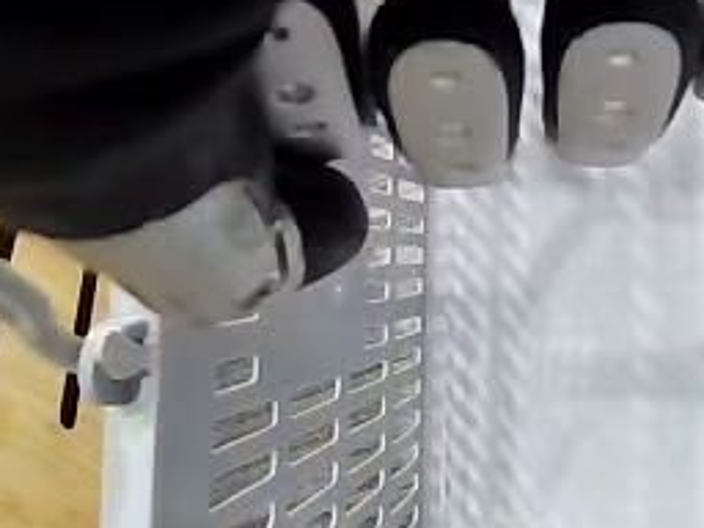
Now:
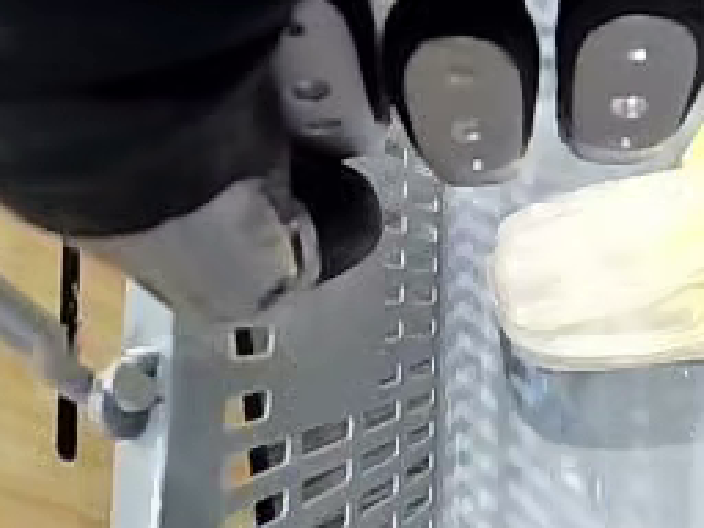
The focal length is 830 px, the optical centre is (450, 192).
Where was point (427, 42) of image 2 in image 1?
on the gripper
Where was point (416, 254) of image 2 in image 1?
hidden
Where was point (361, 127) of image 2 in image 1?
on the gripper
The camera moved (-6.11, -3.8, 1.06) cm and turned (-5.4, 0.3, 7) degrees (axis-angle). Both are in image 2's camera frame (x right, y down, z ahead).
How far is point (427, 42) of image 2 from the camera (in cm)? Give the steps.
In image 1: it moves with the camera, so can't triangulate
Estimated depth ~ 8.0 cm
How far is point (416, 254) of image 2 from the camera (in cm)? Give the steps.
In image 1: hidden, so can't triangulate
Estimated depth ~ 32.0 cm
